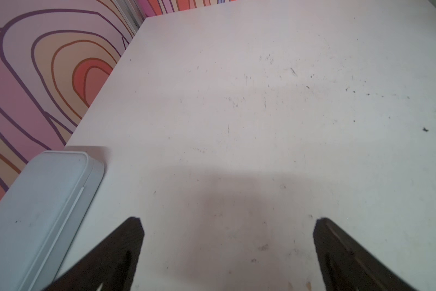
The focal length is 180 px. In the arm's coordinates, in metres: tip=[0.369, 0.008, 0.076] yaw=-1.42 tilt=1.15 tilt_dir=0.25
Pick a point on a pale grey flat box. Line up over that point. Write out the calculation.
Pale grey flat box: at (35, 213)
Where the gripper would land: (243, 245)
Gap right in the image ≈ -0.200 m
Gap up in the image ≈ 0.029 m
Image right, in the arm's axes = (cos(yaw), sin(yaw)) = (cos(-1.42), sin(-1.42)) = (0.150, -0.989)
Image up, in the arm's axes = (-sin(yaw), cos(yaw)) = (0.989, 0.150)
Move = gap right · image right + gap up · image up = -0.200 · (0.150, -0.989) + 0.029 · (0.989, 0.150) = (-0.001, 0.202) m
Goal = tip + move = (0.369, 0.008) + (-0.001, 0.202) = (0.368, 0.210) m
Distance to move = √((-0.001)² + 0.202²) = 0.202 m
Lined up before the move (within 0.02 m)? 0.202 ≥ 0.02, so no
